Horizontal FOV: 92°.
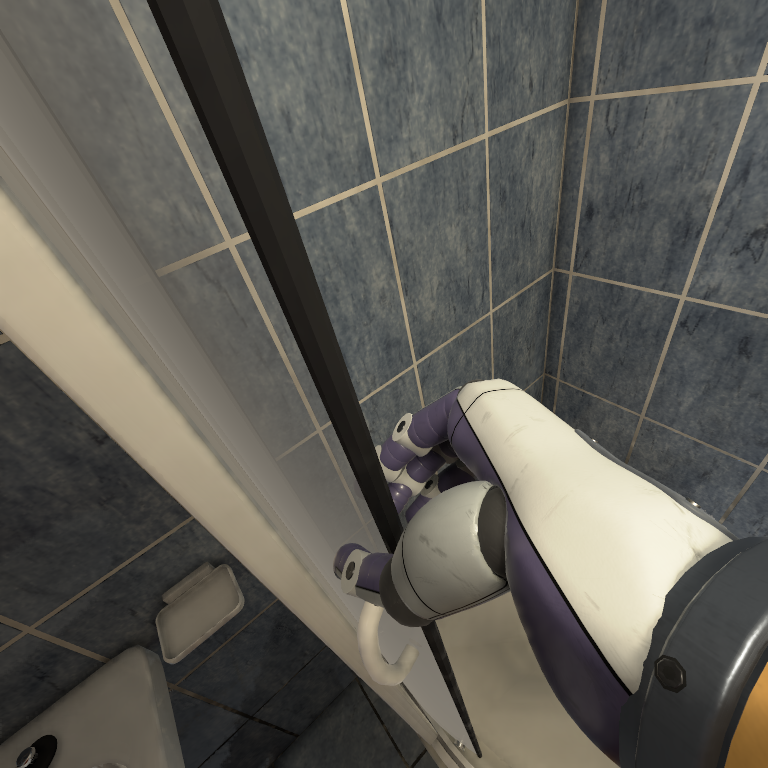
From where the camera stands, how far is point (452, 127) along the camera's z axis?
56.6cm

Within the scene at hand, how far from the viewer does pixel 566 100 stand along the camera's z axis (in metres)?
0.696

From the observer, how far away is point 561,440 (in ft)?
0.315

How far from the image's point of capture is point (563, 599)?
6.6cm

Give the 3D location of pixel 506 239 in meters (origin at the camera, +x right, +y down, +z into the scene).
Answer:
(0.250, -0.295, 0.755)

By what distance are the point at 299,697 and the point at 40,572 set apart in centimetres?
87.1

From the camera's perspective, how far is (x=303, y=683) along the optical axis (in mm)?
1012

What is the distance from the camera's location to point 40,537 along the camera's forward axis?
452 mm

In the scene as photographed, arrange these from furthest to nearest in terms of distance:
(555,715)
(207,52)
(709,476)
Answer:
(555,715), (709,476), (207,52)

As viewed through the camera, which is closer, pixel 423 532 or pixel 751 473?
pixel 423 532

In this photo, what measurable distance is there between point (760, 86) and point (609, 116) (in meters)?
0.202

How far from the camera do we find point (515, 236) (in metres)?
0.769

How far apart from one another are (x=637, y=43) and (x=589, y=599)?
0.857 metres

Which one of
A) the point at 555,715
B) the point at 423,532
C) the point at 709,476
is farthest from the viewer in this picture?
the point at 555,715

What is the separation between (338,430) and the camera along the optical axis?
0.124 metres

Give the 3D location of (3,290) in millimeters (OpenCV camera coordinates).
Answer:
(-123, -30, 120)

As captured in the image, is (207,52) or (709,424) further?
(709,424)

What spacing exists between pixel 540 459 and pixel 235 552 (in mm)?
211

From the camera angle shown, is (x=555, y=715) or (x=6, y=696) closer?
(x=6, y=696)

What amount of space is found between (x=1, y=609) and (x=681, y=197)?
1.175 metres

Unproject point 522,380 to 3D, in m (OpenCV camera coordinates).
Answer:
(0.395, -0.010, 1.058)

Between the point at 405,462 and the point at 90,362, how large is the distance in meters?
0.138

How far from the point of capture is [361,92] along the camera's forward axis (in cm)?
46.5
